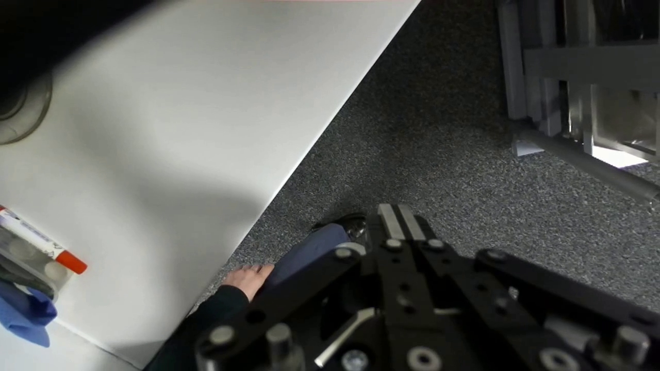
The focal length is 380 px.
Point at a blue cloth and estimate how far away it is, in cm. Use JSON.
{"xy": [28, 312], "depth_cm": 46.0}
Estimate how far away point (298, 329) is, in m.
0.094
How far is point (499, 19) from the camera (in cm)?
119.3
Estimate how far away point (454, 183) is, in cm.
144.4
